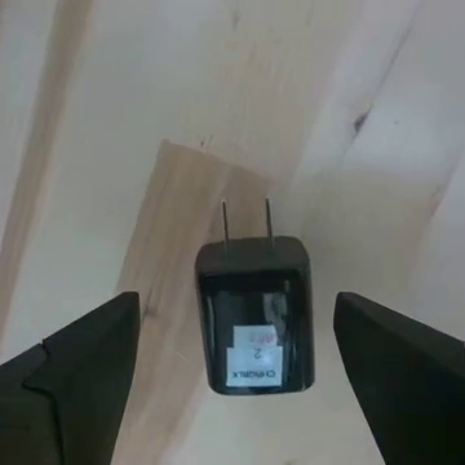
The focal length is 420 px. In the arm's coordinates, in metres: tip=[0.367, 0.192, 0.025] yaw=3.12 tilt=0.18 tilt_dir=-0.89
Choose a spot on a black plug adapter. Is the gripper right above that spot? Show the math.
Black plug adapter: at (255, 313)
Where the gripper would land: (239, 303)
Error right in the image: about 0.004 m
Error up in the image: about -0.003 m
Image right, in the arm's axes = (cos(yaw), sin(yaw)) = (cos(3.12), sin(3.12)) = (-1.000, 0.022)
Image up, in the arm's axes = (-sin(yaw), cos(yaw)) = (-0.022, -1.000)
Move = error right * image right + error up * image up = 0.004 * (-1.000, 0.022) + (-0.003) * (-0.022, -1.000) = (-0.004, 0.003) m
Goal = tip + move = (0.367, 0.192) + (-0.004, 0.003) = (0.363, 0.195) m
Length of the move = sqrt((-0.004)^2 + 0.003^2) = 0.005 m
Lined up (within 0.02 m)? 0.005 < 0.02, so yes
